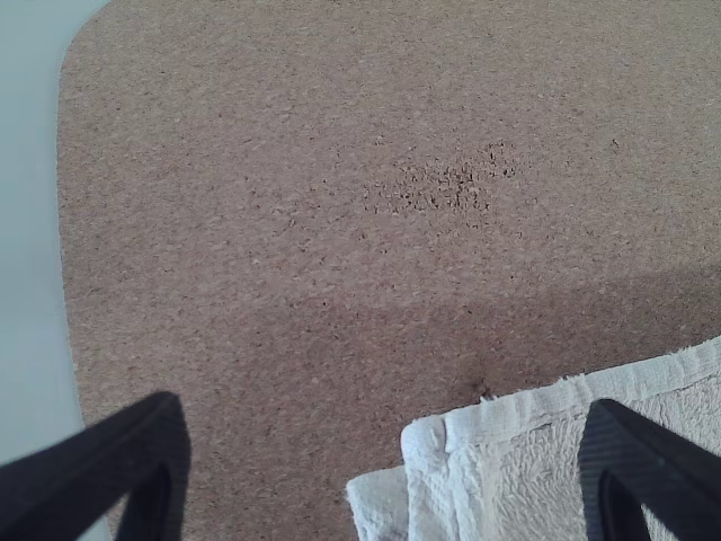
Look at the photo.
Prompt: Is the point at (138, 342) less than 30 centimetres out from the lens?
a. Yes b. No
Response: a. Yes

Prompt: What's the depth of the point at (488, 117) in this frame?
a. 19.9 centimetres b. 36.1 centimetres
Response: a. 19.9 centimetres

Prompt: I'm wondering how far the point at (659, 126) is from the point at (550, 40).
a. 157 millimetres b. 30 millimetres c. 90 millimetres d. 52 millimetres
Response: d. 52 millimetres

